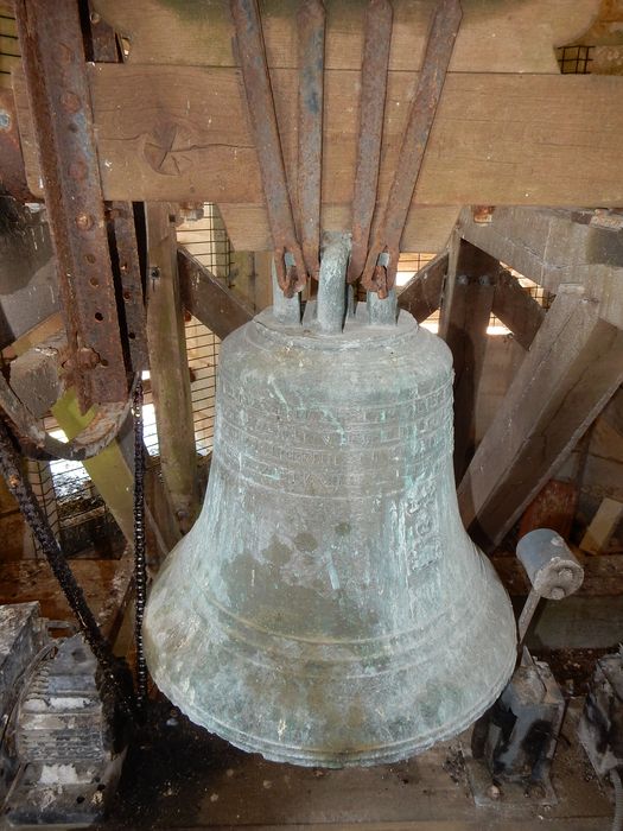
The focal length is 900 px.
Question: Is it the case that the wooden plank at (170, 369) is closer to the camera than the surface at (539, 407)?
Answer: no

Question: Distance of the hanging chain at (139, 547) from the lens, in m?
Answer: Somewhere near 1.859 meters.

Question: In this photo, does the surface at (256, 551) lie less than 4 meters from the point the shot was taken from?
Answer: yes

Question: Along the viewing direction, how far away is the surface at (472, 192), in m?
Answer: 1.410 meters.

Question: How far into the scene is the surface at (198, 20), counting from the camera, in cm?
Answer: Approximately 132.0 centimeters.

